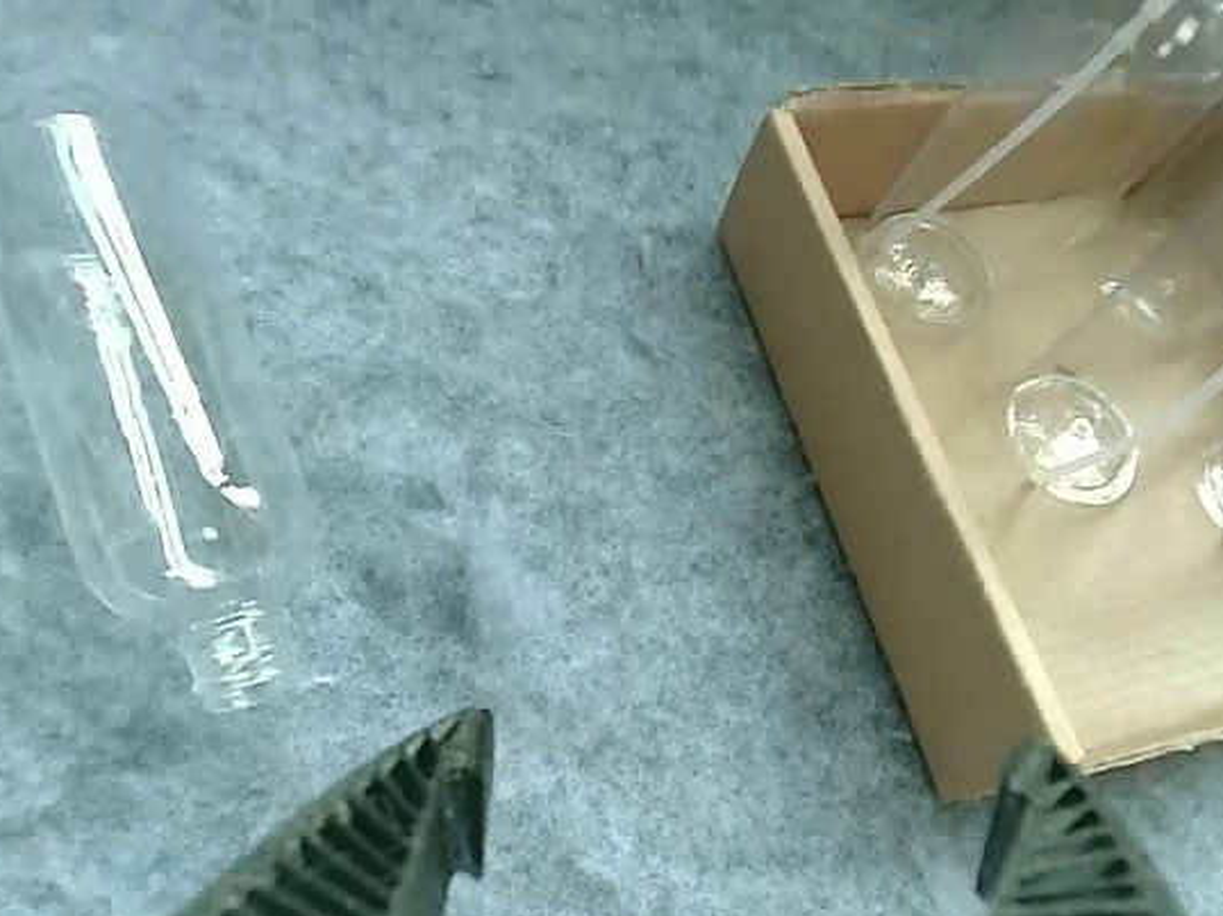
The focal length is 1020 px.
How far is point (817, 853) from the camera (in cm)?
20.9
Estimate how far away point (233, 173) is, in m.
0.24
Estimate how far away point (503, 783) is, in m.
0.20
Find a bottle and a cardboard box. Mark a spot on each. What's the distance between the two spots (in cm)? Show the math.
Bottle: at (162, 442), depth ≈ 21.0 cm
Cardboard box: at (1105, 630), depth ≈ 24.4 cm
Offset in the image plane ≈ 21.4 cm
Depth offset = 24.4 - 21.0 = 3.4 cm
Distance = √(offset in the image plane² + depth offset²) = √(21.4² + 3.4²) = 21.7 cm
